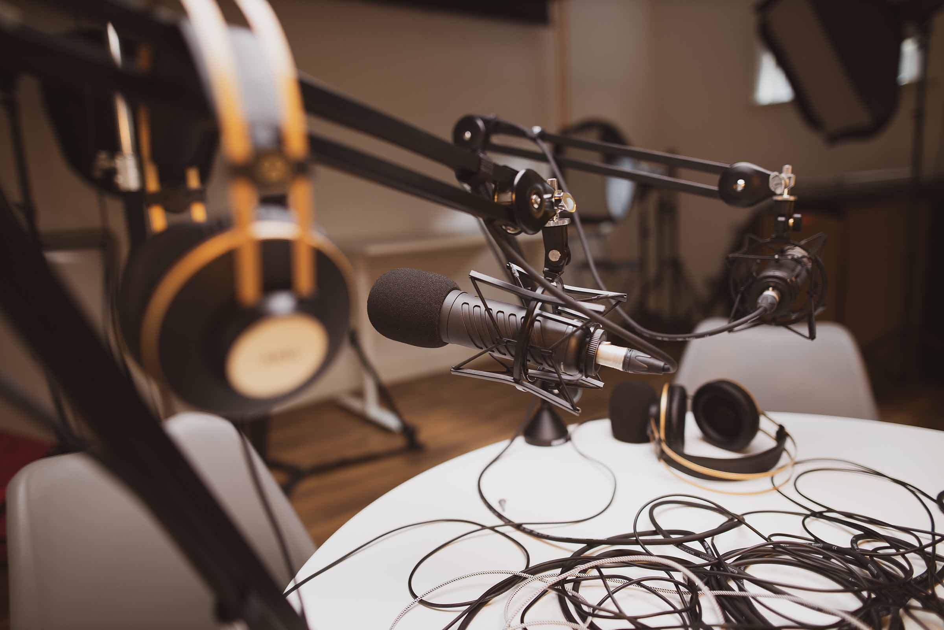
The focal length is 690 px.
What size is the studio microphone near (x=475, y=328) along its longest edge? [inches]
8.8 inches
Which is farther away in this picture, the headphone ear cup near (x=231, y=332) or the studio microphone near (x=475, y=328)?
The studio microphone
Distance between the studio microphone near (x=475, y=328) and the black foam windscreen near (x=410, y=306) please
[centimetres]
5.8 centimetres
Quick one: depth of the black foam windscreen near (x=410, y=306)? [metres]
0.527 metres
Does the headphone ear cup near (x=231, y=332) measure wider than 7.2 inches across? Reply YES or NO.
NO
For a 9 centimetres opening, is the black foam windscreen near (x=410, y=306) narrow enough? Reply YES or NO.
YES
